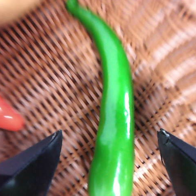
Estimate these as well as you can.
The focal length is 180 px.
Judging by depth only, is the spot at pixel column 183, row 156 nearer to the viewer than the pepper at column 114, row 110? Yes or no? -> Yes.
Say the depth of the spot at pixel column 63, row 98. (in inches) Reply in plain English. -> 6.3 inches.
Calculate the distance from the spot at pixel column 183, row 156 to the pepper at column 114, row 110. (in inches) Reply in plain English. -> Looks like 2.1 inches.
Need depth of the spot at pixel column 26, row 139 from the camera. (in inches) Reply in plain English. -> Somewhere near 6.2 inches.
How far from the spot at pixel column 26, row 139 is the spot at pixel column 80, row 183 (inches)? Reply in plain English. -> They're about 2.3 inches apart.
How much distance separates the camera from the spot at pixel column 83, row 177 (inches)? Reply in plain English. -> 6.2 inches.
how far between the spot at pixel column 63, row 98 and the spot at pixel column 195, row 174
(in inches) Reply in plain English. -> It comes to 4.4 inches.
